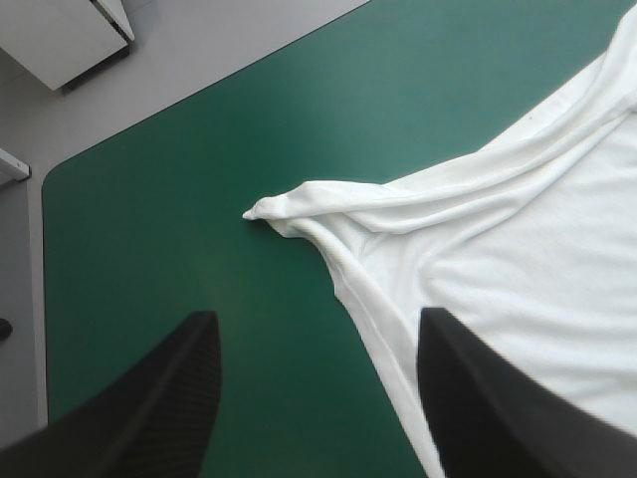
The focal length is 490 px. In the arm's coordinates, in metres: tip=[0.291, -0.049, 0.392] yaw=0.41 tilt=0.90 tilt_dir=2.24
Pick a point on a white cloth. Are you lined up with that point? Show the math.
White cloth: at (512, 234)
Where the gripper would land, going straight down: (442, 435)
Gap right in the picture ≈ 0.083 m
Gap up in the picture ≈ 0.158 m
Picture right, in the arm's axes = (cos(yaw), sin(yaw)) = (cos(0.41), sin(0.41)) = (0.917, 0.399)
Picture up, in the arm's axes = (-sin(yaw), cos(yaw)) = (-0.399, 0.917)
Move = gap right · picture right + gap up · picture up = 0.083 · (0.917, 0.399) + 0.158 · (-0.399, 0.917) = (0.013, 0.178) m
Target = tip + move = (0.291, -0.049) + (0.013, 0.178) = (0.304, 0.129) m
Length of the move = √(0.013² + 0.178²) = 0.178 m
Lined up (within 0.02 m)? 0.178 ≥ 0.02, so no
